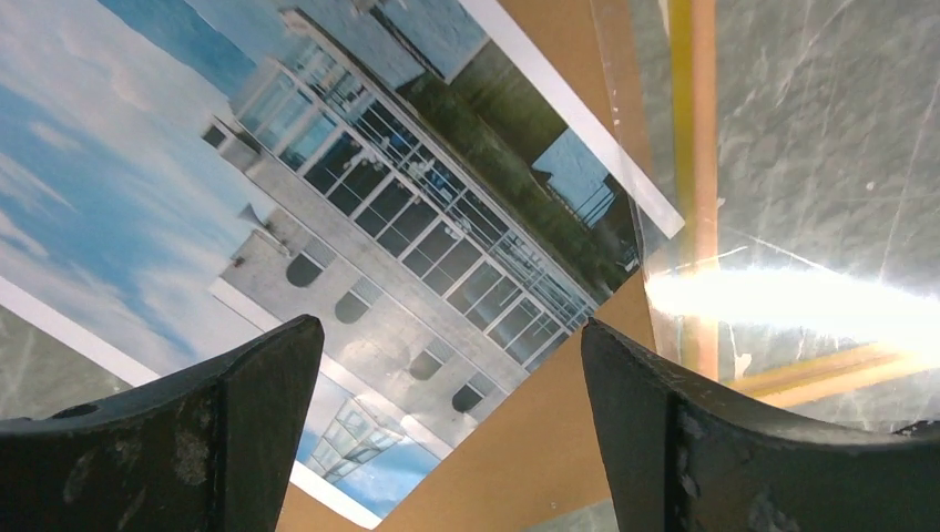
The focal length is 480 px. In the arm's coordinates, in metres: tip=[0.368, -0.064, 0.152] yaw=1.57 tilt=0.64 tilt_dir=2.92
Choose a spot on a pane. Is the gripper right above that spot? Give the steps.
Pane: at (392, 198)
Going straight down, the gripper lands at: (423, 238)
Error right in the picture ≈ -0.017 m
Error up in the picture ≈ 0.023 m
Picture right, in the arm's axes = (cos(yaw), sin(yaw)) = (cos(1.57), sin(1.57)) = (0.001, 1.000)
Picture up, in the arm's axes = (-sin(yaw), cos(yaw)) = (-1.000, 0.001)
Move = error right × picture right + error up × picture up = -0.017 × (0.001, 1.000) + 0.023 × (-1.000, 0.001) = (-0.023, -0.017) m
Target = tip + move = (0.368, -0.064) + (-0.023, -0.017) = (0.345, -0.081) m
Distance to move = √((-0.023)² + (-0.017)²) = 0.029 m
Lined up (within 0.02 m)? 0.029 ≥ 0.02, so no
